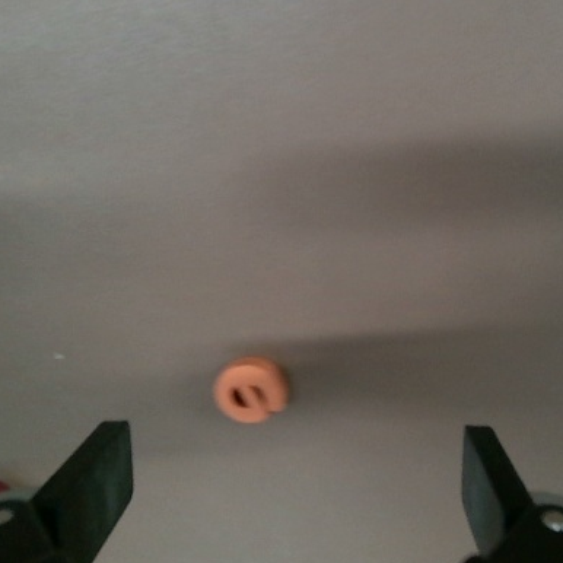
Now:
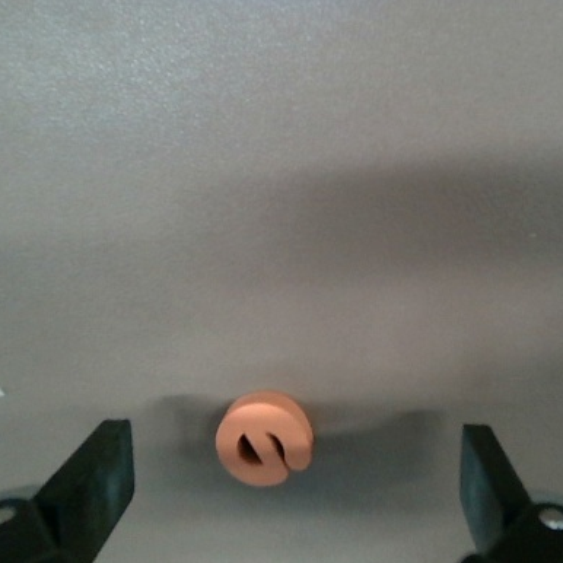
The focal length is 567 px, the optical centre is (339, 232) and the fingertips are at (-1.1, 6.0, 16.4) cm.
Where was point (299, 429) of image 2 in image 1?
[278, 384]
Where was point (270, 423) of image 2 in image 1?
[254, 379]
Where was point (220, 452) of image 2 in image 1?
[218, 399]
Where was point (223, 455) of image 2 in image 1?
[220, 401]
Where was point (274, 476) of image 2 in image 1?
[259, 415]
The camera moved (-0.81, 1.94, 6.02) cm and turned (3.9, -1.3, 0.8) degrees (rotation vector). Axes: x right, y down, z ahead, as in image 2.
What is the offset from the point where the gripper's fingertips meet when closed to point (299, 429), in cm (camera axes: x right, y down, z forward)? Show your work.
Same point in image 1: (278, 384)
Lens distortion: small
Without the rotation = (278, 384) rotated by (-3.9, 1.3, -0.8) degrees = (292, 427)
Parallax in x = 292 - 299 = -7 px, too small to triangulate
Estimated depth ≈ 15.5 cm
Right of the camera = (x - centre x) · depth / focal length = (299 - 339) · 15.5 / 567 = -1.1 cm
Down from the camera = (y - centre y) · depth / focal length = (429 - 232) · 15.5 / 567 = 5.4 cm
From the fingertips = (right, down, depth) - fingertips = (-1.1, 5.4, 15.5) - (-1.1, 6.0, 16.4) = (0.0, -0.6, -0.9) cm
Would closing now pinch that exact spot? yes
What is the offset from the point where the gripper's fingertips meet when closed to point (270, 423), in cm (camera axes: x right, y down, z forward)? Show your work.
Same point in image 1: (254, 379)
Lens distortion: small
Without the rotation = (254, 379) rotated by (-3.9, 1.3, -0.8) degrees = (268, 422)
Parallax in x = 268 - 270 = -2 px, too small to triangulate
Estimated depth ≈ 15.5 cm
Right of the camera = (x - centre x) · depth / focal length = (270 - 339) · 15.5 / 567 = -1.9 cm
Down from the camera = (y - centre y) · depth / focal length = (423 - 232) · 15.5 / 567 = 5.2 cm
From the fingertips = (right, down, depth) - fingertips = (-1.9, 5.2, 15.5) - (-1.1, 6.0, 16.4) = (-0.8, -0.8, -0.9) cm
Would closing now pinch that exact spot? yes
